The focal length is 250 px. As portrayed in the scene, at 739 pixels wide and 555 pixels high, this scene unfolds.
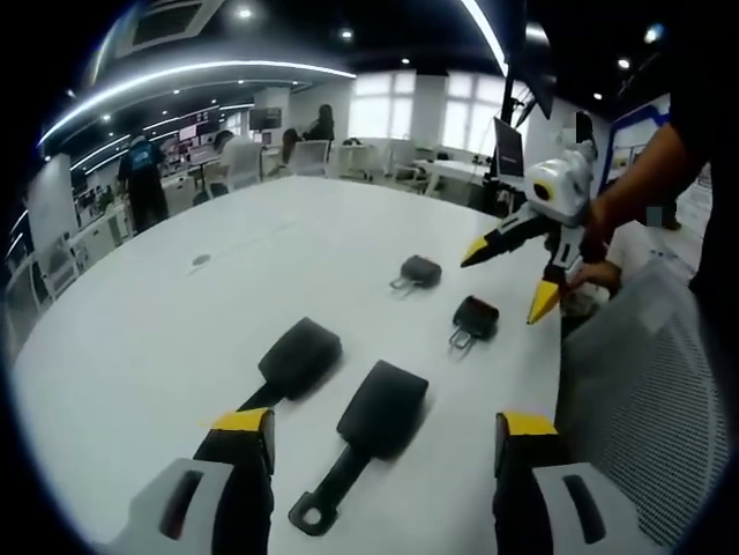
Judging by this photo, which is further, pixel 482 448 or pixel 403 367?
pixel 403 367

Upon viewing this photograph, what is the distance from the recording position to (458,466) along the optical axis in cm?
15.9

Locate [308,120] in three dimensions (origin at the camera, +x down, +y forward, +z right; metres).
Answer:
(-4.336, 4.717, -1.782)

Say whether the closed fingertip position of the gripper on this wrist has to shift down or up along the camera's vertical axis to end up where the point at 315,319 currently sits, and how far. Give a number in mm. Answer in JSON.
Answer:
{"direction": "up", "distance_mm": 30}

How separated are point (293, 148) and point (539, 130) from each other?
12.741 ft

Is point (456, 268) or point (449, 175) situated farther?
point (449, 175)

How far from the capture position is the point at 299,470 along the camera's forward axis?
5.91 inches

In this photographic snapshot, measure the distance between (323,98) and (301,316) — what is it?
6.435 metres

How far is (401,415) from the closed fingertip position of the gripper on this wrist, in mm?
65

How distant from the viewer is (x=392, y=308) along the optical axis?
0.318 meters

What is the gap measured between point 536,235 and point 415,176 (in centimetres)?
255.2

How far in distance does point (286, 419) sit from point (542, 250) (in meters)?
0.666

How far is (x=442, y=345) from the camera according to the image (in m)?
0.271

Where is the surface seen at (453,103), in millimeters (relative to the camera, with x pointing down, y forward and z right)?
(-3643, 3412, 1366)

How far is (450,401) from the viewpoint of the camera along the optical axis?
0.695 feet

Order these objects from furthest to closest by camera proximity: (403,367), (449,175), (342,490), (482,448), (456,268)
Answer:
1. (449,175)
2. (456,268)
3. (403,367)
4. (482,448)
5. (342,490)

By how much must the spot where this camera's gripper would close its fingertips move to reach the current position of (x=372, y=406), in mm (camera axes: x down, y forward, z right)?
(27, 61, -10)

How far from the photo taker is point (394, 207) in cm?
68.0

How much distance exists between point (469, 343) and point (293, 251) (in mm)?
339

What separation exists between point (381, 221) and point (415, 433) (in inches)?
19.41

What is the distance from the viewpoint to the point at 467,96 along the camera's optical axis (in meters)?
3.219

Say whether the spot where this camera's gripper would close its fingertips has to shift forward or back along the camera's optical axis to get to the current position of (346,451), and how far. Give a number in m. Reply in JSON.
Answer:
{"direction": "forward", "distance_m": 0.050}

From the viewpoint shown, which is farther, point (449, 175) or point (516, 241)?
point (449, 175)

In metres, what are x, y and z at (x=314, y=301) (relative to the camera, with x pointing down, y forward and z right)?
(0.007, 0.320, -0.089)

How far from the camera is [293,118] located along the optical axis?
190.73 inches

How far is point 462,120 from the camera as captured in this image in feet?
11.527

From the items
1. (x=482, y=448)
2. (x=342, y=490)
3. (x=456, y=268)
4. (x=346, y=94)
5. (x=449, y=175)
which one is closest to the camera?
(x=342, y=490)
